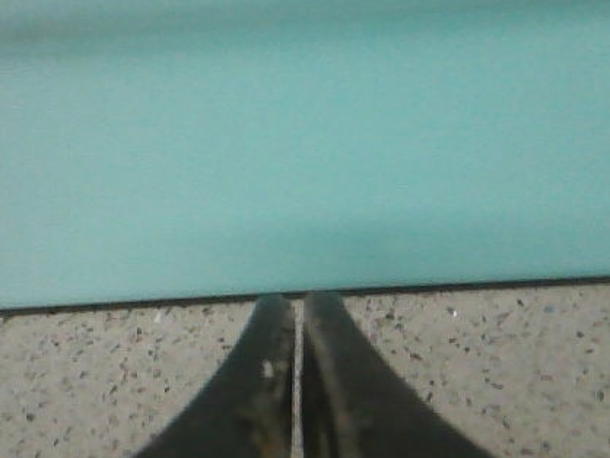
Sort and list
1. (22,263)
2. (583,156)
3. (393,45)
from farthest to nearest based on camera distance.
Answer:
(22,263) > (583,156) > (393,45)

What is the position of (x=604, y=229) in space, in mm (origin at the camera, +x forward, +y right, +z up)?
(203, 83, 0)

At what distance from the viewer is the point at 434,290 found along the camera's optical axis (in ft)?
0.72

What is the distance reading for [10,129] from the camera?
0.18 metres

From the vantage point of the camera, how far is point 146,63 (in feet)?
0.56

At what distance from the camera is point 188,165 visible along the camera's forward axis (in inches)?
7.41

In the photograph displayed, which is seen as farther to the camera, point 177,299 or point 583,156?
point 177,299

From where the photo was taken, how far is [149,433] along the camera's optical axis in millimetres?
185

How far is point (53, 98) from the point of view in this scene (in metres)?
0.18

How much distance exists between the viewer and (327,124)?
18.1cm

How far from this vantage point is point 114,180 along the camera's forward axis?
19.1 cm

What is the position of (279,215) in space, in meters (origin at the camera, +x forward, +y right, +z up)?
(0.199, -0.007, 0.004)

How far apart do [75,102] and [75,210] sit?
0.03 m

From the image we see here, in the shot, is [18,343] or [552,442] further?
[18,343]

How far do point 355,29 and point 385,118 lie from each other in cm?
2.5

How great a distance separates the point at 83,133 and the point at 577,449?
142 mm

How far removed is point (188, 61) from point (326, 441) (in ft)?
0.38

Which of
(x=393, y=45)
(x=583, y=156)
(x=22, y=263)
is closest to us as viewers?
(x=393, y=45)

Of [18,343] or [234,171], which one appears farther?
[18,343]

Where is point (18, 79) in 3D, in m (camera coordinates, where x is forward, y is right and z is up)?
(0.173, -0.070, 0.037)

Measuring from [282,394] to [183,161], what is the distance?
0.378 feet

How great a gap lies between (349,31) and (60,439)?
0.404 ft

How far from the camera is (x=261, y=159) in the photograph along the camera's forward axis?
18.7cm
